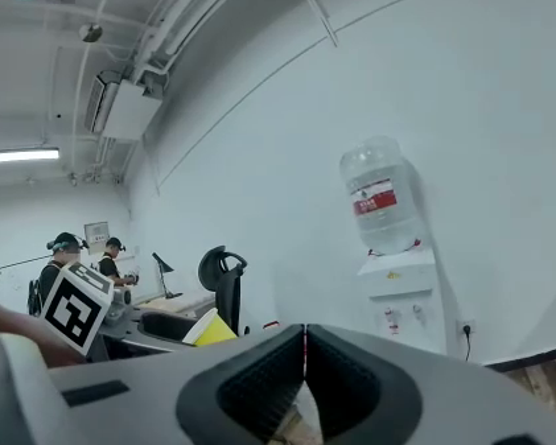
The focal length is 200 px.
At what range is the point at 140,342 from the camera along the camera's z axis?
0.172 m

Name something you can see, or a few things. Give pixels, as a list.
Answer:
- white water dispenser (406, 292)

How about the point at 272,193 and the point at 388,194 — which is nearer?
the point at 388,194

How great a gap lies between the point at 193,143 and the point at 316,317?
1.744 m

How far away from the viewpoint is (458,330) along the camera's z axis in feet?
2.115

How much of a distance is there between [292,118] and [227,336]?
1.123 meters

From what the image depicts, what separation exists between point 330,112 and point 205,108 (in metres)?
1.193

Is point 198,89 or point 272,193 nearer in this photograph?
point 272,193

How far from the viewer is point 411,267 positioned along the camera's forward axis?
55.9cm

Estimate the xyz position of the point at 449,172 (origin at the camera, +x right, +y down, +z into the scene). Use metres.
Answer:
(0.707, -0.214, 0.634)

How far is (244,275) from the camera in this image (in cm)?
147.7

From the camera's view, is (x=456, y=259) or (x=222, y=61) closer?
(x=456, y=259)

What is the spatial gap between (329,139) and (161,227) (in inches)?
88.06

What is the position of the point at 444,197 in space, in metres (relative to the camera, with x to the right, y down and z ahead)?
(0.693, -0.107, 0.660)

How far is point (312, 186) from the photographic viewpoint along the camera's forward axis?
104.9 centimetres

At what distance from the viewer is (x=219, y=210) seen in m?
1.568

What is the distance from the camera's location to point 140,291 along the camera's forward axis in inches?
126.95

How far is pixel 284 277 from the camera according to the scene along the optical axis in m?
1.248
